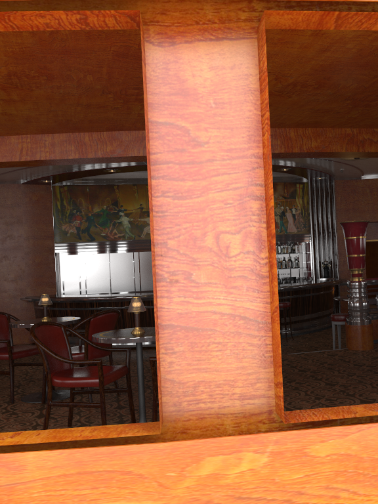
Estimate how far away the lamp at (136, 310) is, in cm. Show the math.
Opposite edges: (138, 296), (134, 336)
Physical span ~ 28.6 cm
Span in the image = sqrt((138 - 134)**2 + (336 - 296)**2) = 40 px
Focal length ~ 580 px
Depth = focal length * physical span / span in the image = 580 * 28.6 / 40 = 414.7 cm
